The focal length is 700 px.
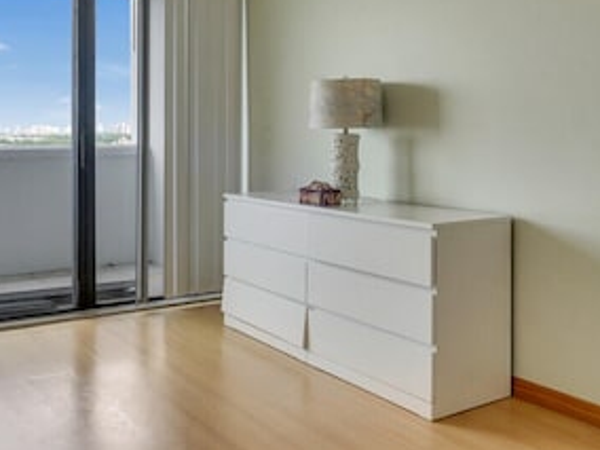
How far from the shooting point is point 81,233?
13.9 feet

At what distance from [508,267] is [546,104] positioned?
0.71m

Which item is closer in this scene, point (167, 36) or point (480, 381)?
point (480, 381)

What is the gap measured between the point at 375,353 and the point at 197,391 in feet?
2.61

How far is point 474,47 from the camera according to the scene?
324 centimetres

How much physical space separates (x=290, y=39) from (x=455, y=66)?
137 cm

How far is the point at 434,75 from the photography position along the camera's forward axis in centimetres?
344

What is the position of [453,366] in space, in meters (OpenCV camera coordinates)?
(0.61, 0.56, 3.00)

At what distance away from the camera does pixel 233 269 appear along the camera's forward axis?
160 inches

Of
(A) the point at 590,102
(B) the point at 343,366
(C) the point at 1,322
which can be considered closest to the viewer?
(A) the point at 590,102

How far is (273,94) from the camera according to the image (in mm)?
4568

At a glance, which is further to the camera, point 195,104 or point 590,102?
point 195,104

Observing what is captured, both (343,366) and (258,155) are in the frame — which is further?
(258,155)

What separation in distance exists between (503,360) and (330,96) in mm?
1442

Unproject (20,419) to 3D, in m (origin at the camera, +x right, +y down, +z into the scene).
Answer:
(-1.12, 0.77, 2.75)

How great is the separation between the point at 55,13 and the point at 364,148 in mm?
2756

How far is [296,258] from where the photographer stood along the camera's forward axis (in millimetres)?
3603

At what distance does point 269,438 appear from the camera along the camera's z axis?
2.71 metres

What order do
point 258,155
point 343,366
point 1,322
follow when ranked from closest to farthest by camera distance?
point 343,366 < point 1,322 < point 258,155

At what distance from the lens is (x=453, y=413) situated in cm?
302

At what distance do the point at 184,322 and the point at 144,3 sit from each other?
203cm

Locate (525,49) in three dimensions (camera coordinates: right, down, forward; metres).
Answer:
(0.95, -0.76, 3.04)

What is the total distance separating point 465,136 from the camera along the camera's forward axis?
10.9 ft
